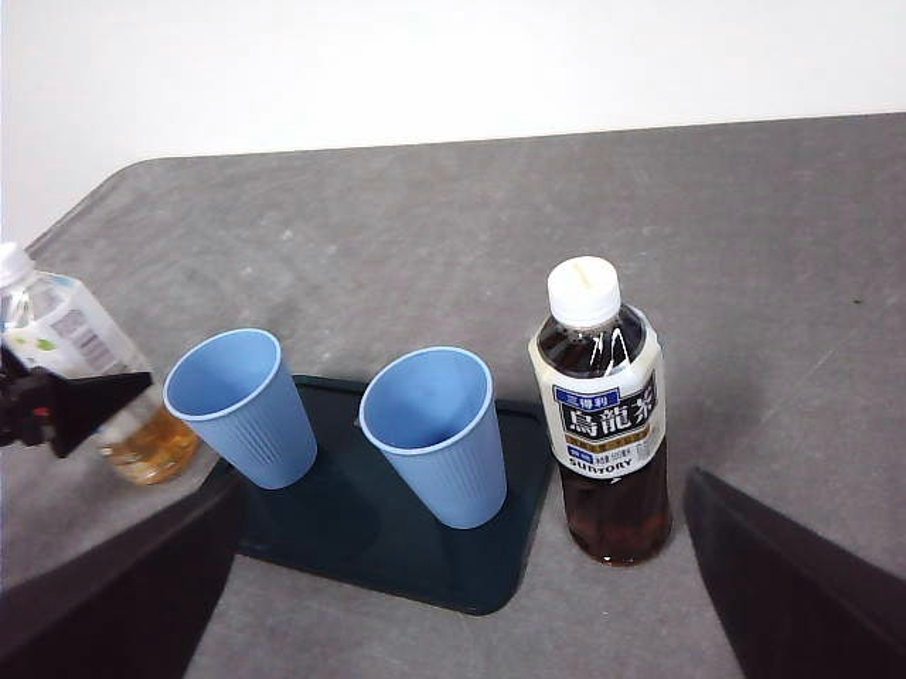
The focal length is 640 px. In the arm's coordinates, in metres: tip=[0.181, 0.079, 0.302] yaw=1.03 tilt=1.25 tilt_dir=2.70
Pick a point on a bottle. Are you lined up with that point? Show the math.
Bottle: at (596, 350)
Going straight down, the gripper lands: below the picture
Offset right in the picture ≈ 0.032 m
Offset up in the picture ≈ 0.139 m
Picture right, in the arm's axes = (cos(yaw), sin(yaw)) = (cos(1.03), sin(1.03)) = (0.515, 0.857)
Picture up, in the arm's axes = (-sin(yaw), cos(yaw)) = (-0.857, 0.515)
Move = offset right × picture right + offset up × picture up = 0.032 × (0.515, 0.857) + 0.139 × (-0.857, 0.515) = (-0.103, 0.099) m
New position = tip + move = (0.181, 0.079) + (-0.103, 0.099) = (0.078, 0.178) m
Length of the move = √((-0.103)² + 0.099²) = 0.143 m
Lined up (within 0.02 m)? 0.143 ≥ 0.02, so no
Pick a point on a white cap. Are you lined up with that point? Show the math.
White cap: at (583, 286)
Going straight down, the gripper lands: below the picture
Offset right in the picture ≈ 0.032 m
Offset up in the picture ≈ 0.150 m
Picture right, in the arm's axes = (cos(yaw), sin(yaw)) = (cos(1.03), sin(1.03)) = (0.515, 0.857)
Picture up, in the arm's axes = (-sin(yaw), cos(yaw)) = (-0.857, 0.515)
Move = offset right × picture right + offset up × picture up = 0.032 × (0.515, 0.857) + 0.150 × (-0.857, 0.515) = (-0.112, 0.105) m
New position = tip + move = (0.181, 0.079) + (-0.112, 0.105) = (0.069, 0.184) m
Length of the move = √((-0.112)² + 0.105²) = 0.154 m
Lined up (within 0.02 m)? 0.154 ≥ 0.02, so no
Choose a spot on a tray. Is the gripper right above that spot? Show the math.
Tray: at (350, 524)
Going straight down, the gripper lands: below the picture
Offset right in the picture ≈ -0.158 m
Offset up in the picture ≈ 0.185 m
Picture right, in the arm's axes = (cos(yaw), sin(yaw)) = (cos(1.03), sin(1.03)) = (0.515, 0.857)
Picture up, in the arm's axes = (-sin(yaw), cos(yaw)) = (-0.857, 0.515)
Move = offset right × picture right + offset up × picture up = -0.158 × (0.515, 0.857) + 0.185 × (-0.857, 0.515) = (-0.240, -0.040) m
New position = tip + move = (0.181, 0.079) + (-0.240, -0.040) = (-0.059, 0.039) m
Length of the move = √((-0.240)² + (-0.040)²) = 0.243 m
Lined up (within 0.02 m)? 0.243 ≥ 0.02, so no
